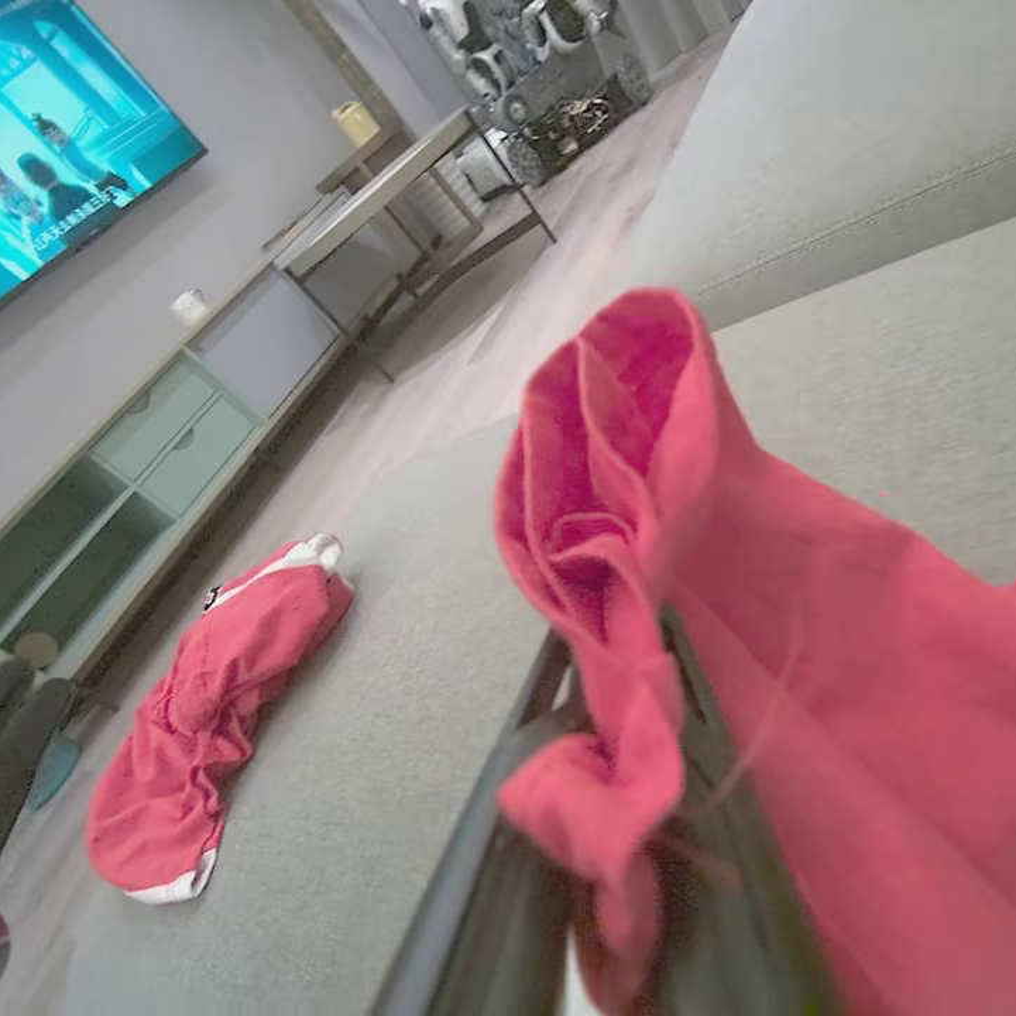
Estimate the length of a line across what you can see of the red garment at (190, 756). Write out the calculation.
Real span ≈ 22.1 cm
Opposite edges: (123, 889), (300, 543)
Span in pixels = √((300 - 123)² + (889 - 543)²) = 389 px
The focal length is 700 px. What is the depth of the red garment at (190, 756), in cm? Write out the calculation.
Depth = focal length · real span / span in pixels = 700 · 22.1 / 389 = 39.8 cm
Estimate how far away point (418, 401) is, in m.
2.007
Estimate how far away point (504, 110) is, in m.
2.933
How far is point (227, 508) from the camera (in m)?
2.463
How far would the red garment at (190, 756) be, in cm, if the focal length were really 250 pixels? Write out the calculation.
Depth = focal length · real span / span in pixels = 250 · 22.1 / 389 = 14.2 cm
